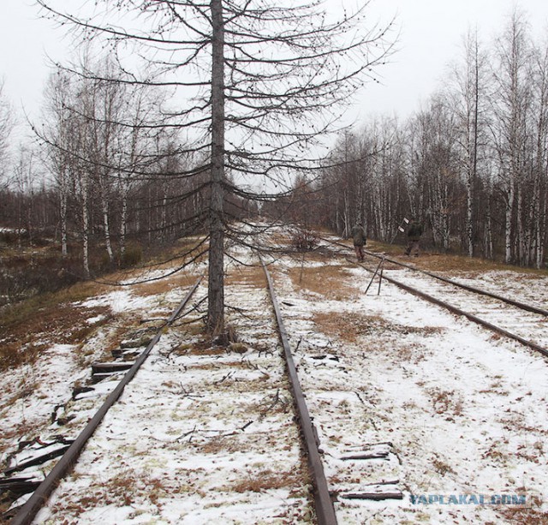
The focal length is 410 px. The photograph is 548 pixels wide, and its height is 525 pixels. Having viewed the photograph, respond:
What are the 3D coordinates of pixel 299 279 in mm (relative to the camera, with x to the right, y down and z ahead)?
(850, 576, 13875)

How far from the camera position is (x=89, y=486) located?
122 inches

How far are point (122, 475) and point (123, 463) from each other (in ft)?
0.58

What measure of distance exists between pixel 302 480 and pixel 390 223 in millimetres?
42197

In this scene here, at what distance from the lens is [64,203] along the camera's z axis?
24.7m

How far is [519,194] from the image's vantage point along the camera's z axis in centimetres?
2259

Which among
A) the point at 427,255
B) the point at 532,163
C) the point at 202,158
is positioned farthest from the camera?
the point at 532,163

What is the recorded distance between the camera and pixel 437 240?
126 feet

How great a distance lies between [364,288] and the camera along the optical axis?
12242mm

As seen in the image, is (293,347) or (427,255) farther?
(427,255)

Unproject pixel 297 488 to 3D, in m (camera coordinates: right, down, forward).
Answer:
(0.17, 1.64, 3.00)

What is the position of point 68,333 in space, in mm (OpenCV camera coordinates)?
(-4434, 1537, 8914)

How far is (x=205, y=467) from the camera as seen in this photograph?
3.33 metres

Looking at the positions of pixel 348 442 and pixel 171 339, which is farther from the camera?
pixel 171 339

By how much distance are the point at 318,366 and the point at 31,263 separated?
79.3ft

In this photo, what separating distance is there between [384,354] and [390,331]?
4.32 feet

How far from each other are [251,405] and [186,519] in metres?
1.70

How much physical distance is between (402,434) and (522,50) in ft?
83.4

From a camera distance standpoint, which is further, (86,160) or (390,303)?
(390,303)

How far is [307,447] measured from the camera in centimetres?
338

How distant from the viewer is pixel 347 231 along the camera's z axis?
43.2 metres

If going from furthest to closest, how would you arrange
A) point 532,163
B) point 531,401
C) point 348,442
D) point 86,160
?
1. point 532,163
2. point 86,160
3. point 531,401
4. point 348,442

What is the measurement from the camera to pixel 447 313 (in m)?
8.66
